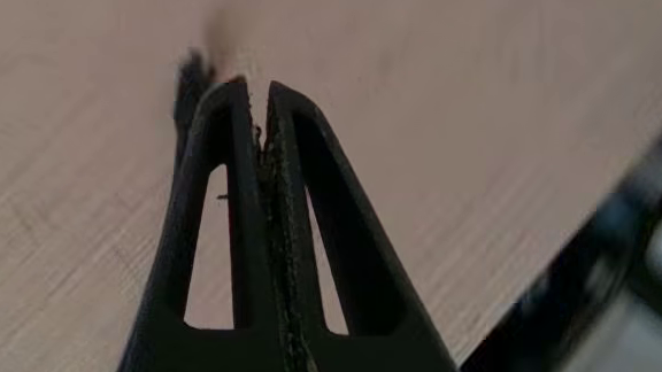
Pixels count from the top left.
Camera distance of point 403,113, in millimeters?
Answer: Looks like 339 mm.
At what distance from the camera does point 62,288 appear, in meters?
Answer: Depth: 0.320 m.
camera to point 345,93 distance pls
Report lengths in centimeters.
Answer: It's roughly 34.0 cm from the lens.
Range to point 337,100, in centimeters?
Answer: 33.8 cm from the camera.
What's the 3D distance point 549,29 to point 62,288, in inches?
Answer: Approximately 9.6 in.
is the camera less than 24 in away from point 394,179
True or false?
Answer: True
